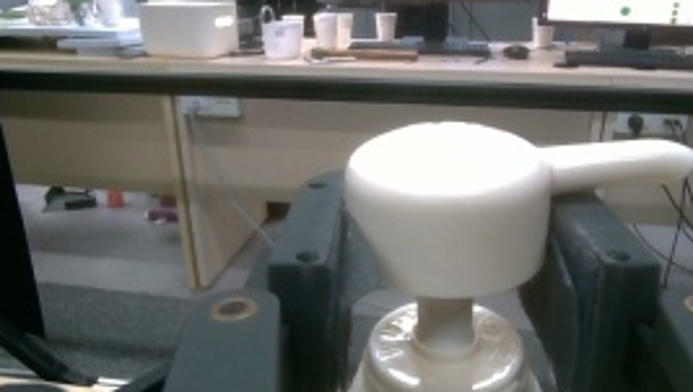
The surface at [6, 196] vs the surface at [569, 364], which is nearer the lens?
The surface at [569, 364].
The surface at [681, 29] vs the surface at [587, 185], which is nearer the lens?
The surface at [587, 185].
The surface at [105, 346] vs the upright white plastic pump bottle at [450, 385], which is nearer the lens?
The upright white plastic pump bottle at [450, 385].
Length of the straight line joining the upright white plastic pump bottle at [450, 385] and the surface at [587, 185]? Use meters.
About 0.04 meters apart.
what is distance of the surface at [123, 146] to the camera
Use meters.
I'd estimate 1.73 meters.
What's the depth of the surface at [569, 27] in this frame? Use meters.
I'd estimate 1.62 meters.
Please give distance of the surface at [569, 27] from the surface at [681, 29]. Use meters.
Around 0.30 meters.
